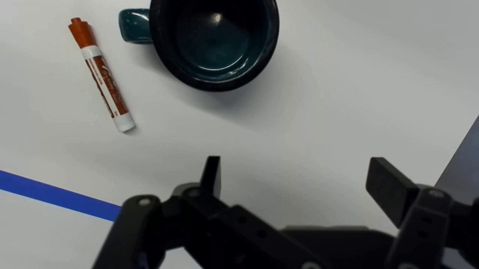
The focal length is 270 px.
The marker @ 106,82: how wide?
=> around 1.8 cm
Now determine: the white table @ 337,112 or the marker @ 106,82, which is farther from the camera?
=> the white table
